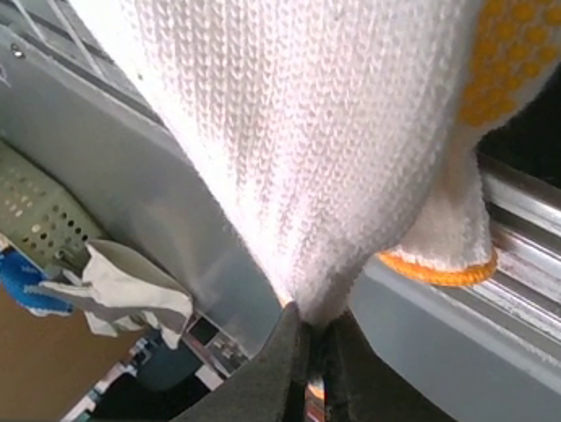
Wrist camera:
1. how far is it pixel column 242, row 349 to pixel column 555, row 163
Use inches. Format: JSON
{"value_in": 26.1}
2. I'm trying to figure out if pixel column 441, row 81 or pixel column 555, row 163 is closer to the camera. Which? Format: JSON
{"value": "pixel column 441, row 81"}
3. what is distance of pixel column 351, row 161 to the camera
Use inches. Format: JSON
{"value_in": 4.1}
